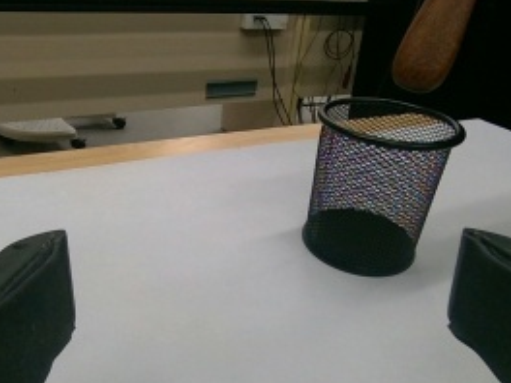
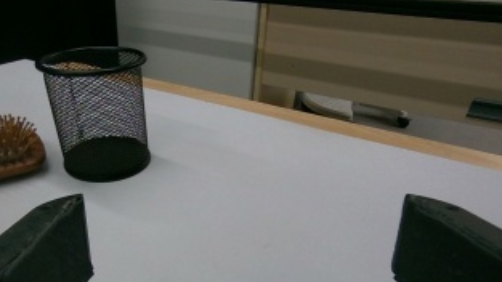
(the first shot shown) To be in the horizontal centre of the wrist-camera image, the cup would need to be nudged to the left.
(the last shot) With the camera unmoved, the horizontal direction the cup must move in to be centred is right.
